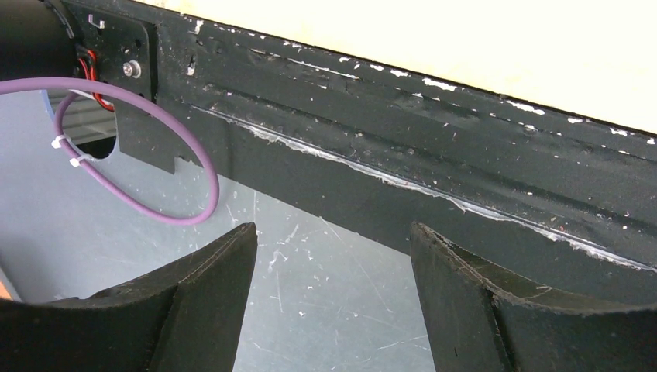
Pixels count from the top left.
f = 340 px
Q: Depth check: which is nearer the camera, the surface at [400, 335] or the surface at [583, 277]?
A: surface at [583, 277]
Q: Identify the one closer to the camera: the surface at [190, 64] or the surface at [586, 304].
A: surface at [586, 304]
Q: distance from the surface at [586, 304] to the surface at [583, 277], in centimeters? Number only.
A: 14.8
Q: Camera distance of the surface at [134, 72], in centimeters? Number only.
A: 25.4
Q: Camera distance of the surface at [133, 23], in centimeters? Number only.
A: 24.1
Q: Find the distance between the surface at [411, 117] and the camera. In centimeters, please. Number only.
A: 19.6
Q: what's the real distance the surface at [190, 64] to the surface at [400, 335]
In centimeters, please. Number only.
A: 25.6
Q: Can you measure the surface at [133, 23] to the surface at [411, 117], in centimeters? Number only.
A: 21.1
